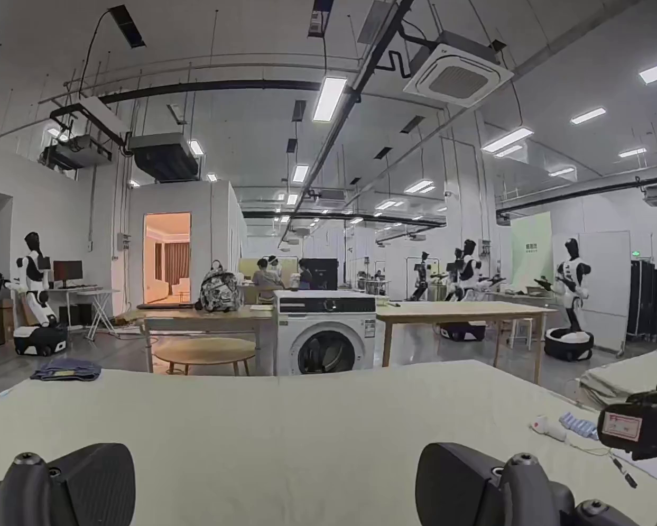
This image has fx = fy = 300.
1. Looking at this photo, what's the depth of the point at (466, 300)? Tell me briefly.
About 4.56 metres from the camera.
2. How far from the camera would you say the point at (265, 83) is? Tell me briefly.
About 3.94 metres from the camera.
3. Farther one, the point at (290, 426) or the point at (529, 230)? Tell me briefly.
The point at (529, 230), it's more distant.
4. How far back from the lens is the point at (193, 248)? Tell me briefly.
Roughly 6.18 metres from the viewpoint.
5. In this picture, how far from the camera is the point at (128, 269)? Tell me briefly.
Roughly 5.73 metres.
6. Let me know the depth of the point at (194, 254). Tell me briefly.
Somewhere near 6.18 metres.
